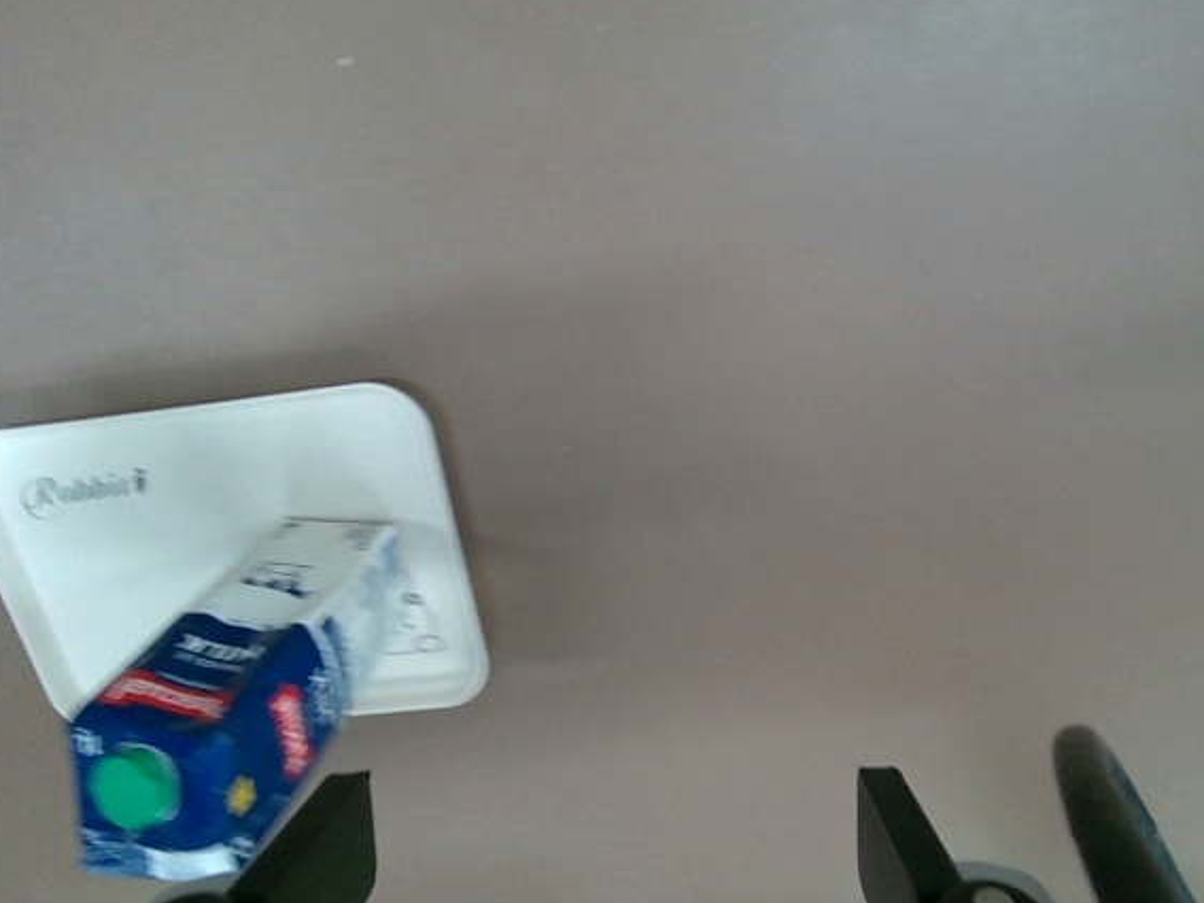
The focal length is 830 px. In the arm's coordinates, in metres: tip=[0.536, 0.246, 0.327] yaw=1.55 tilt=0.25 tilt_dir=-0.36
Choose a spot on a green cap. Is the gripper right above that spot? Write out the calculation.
Green cap: at (134, 782)
Where the gripper would land: (691, 392)
Gap right in the picture ≈ -0.214 m
Gap up in the picture ≈ -0.109 m
Picture right, in the arm's axes = (cos(yaw), sin(yaw)) = (cos(1.55), sin(1.55)) = (0.021, 1.000)
Picture up, in the arm's axes = (-sin(yaw), cos(yaw)) = (-1.000, 0.021)
Move = gap right × picture right + gap up × picture up = -0.214 × (0.021, 1.000) + (-0.109) × (-1.000, 0.021) = (0.105, -0.216) m
Target = tip + move = (0.536, 0.246) + (0.105, -0.216) = (0.641, 0.030) m
Length of the move = √(0.105² + (-0.216)²) = 0.240 m
Lined up (within 0.02 m)? 0.240 ≥ 0.02, so no
